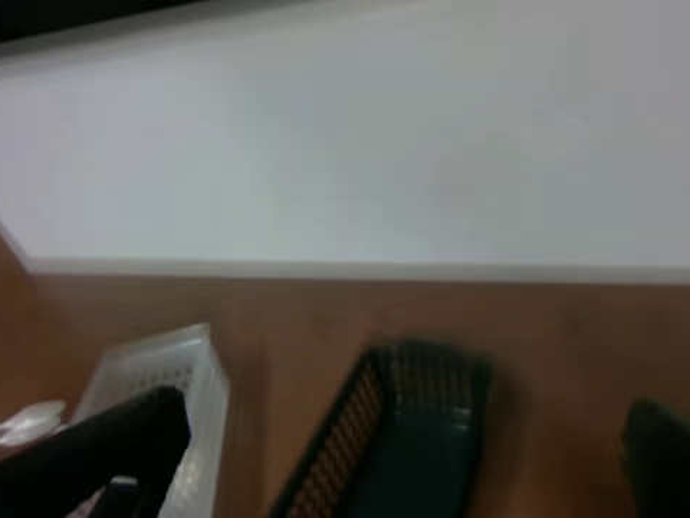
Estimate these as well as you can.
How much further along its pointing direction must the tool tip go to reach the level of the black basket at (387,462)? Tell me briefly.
The black basket at (387,462): 25 cm.
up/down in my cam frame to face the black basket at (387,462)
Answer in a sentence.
I'd say down.
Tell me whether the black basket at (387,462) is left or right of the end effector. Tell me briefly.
Left!
